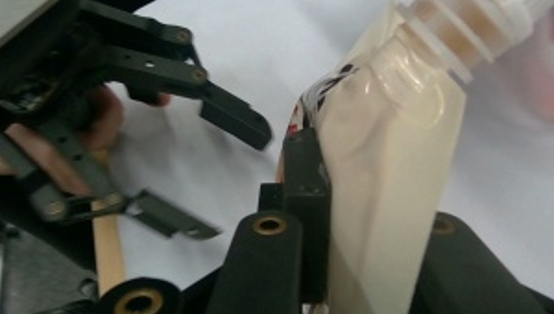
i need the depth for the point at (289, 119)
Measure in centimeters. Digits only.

23.6

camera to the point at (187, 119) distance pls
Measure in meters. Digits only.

0.268

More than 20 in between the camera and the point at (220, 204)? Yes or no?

no

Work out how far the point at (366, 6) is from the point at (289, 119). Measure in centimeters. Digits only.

9.3

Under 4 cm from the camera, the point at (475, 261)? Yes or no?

no

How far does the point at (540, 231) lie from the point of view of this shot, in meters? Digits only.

0.158

